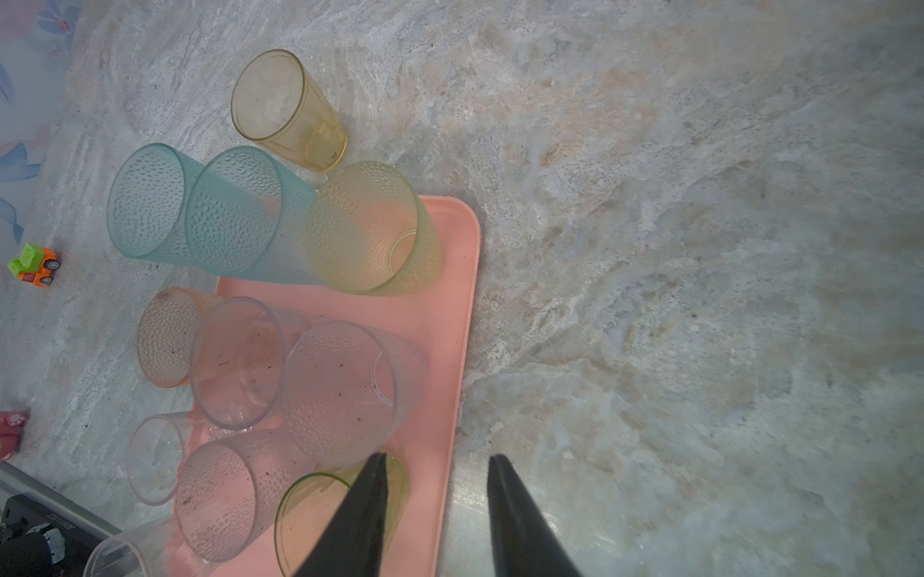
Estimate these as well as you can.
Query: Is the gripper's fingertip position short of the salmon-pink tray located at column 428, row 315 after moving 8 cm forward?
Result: yes
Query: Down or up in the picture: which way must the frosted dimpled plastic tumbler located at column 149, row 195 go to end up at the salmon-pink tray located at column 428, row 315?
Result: down
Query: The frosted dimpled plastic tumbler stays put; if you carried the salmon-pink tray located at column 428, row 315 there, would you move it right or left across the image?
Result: left
